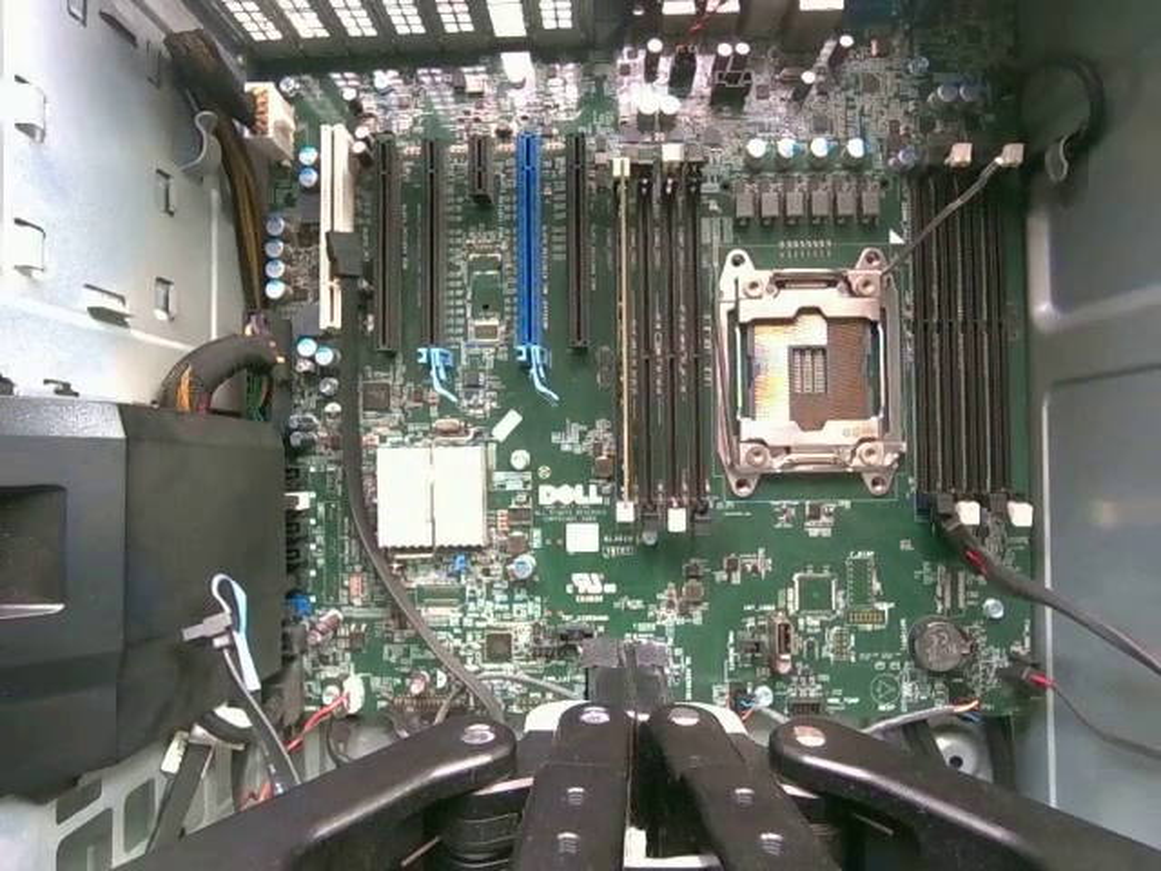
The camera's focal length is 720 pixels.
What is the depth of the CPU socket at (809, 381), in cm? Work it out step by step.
Real size ≈ 8.4 cm
Opposite edges: (808, 270), (810, 473)
Apparent size = √((810 − 808)² + (473 − 270)²) = 203 px
Depth = focal length × real size ÷ apparent size = 720 × 8.4 ÷ 203 = 29.8 cm
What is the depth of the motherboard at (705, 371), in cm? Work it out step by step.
Real size ≈ 30.8 cm
Opposite edges: (294, 393), (1022, 355)
Apparent size = √((1022 − 294)² + (393 − 355)²) = 729 px
Depth = focal length × real size ÷ apparent size = 720 × 30.8 ÷ 729 = 30.4 cm
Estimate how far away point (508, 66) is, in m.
0.308
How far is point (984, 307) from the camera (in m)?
0.296
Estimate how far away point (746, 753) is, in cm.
10.0
